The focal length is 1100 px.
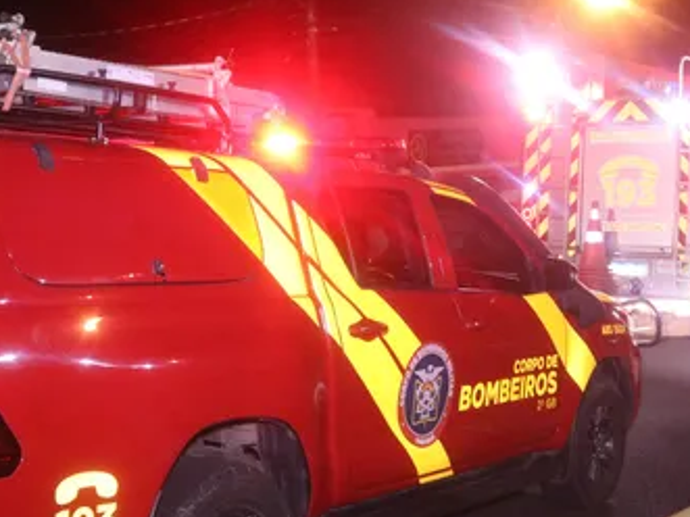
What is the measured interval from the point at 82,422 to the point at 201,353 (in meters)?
0.54

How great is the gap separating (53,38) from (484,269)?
2191 cm

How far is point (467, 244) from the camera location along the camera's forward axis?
648 cm

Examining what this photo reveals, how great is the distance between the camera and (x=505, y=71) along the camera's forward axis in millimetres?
35883

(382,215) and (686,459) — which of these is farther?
(686,459)

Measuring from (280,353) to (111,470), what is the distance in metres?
0.87

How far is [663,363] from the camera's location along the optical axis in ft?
40.9

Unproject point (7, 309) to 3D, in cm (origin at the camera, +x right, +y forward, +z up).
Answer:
(-103, 331, -16)

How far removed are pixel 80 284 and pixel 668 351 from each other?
11041 mm

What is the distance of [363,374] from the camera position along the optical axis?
452cm

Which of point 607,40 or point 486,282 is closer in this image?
point 486,282

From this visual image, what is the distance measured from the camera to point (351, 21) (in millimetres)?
31842

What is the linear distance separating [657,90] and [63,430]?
9532 mm

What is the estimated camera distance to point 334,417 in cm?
439

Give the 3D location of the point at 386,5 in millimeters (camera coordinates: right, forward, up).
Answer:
(1173, 31213, 7151)

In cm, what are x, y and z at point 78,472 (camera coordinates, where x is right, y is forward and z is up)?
(-84, 343, -68)

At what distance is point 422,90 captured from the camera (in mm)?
36508

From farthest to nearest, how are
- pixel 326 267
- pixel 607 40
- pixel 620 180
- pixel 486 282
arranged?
pixel 607 40 > pixel 620 180 > pixel 486 282 > pixel 326 267

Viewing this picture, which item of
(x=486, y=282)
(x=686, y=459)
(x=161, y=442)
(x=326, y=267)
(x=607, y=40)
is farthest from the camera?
(x=607, y=40)

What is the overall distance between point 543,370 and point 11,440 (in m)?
3.19

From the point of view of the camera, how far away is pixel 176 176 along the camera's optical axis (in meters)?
4.09

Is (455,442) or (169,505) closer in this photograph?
(169,505)

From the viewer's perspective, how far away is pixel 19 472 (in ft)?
10.8
